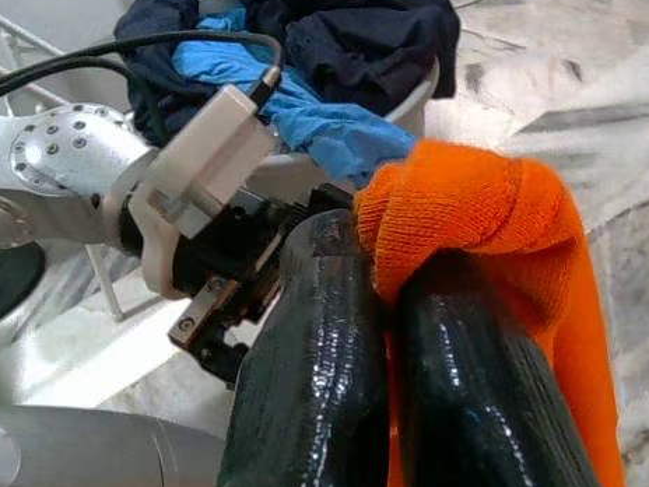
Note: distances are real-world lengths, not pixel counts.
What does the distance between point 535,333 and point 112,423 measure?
30.8cm

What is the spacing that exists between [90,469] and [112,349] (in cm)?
98.4

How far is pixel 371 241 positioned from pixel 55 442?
29.6 centimetres

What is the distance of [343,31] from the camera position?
27.18 inches

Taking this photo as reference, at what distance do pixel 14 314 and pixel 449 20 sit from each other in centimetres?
121.6

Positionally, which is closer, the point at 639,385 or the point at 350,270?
the point at 350,270

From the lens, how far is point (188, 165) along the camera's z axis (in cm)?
22.2

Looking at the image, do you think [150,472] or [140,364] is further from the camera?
[140,364]

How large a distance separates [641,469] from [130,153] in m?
0.888

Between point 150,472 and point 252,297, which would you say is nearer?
point 252,297

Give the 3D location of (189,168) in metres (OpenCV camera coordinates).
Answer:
(-0.052, -0.029, 0.222)

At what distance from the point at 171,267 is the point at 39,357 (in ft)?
3.818

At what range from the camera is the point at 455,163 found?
7.4 centimetres

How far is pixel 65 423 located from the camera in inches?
12.54

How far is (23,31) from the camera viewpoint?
3.271 ft

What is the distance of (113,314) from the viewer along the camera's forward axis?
1297 millimetres

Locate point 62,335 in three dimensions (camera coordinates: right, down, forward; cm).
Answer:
(-57.7, 20.1, 130.7)

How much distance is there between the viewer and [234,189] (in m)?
0.233

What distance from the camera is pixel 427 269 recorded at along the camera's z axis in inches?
2.71

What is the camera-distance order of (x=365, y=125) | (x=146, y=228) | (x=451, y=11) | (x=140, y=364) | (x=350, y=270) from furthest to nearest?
(x=140, y=364) > (x=451, y=11) > (x=365, y=125) > (x=146, y=228) > (x=350, y=270)

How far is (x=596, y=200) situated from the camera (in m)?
1.173

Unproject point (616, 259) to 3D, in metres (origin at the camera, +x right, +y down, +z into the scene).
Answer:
(0.566, 0.032, 1.059)

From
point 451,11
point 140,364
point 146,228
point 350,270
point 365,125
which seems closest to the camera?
point 350,270
